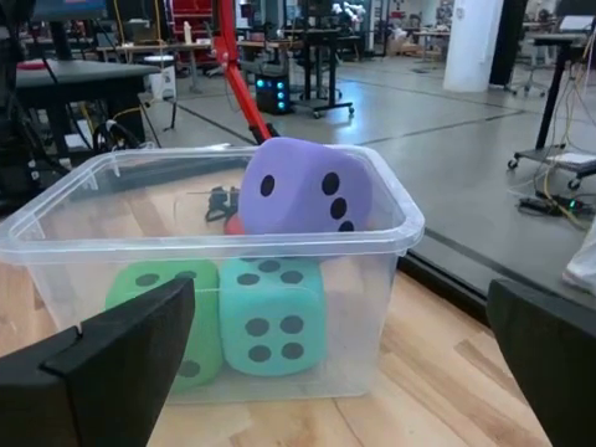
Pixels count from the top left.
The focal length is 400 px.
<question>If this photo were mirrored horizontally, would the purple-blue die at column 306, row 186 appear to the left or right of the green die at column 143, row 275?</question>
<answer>left</answer>
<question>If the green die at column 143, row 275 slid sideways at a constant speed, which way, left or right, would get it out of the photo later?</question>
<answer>right</answer>
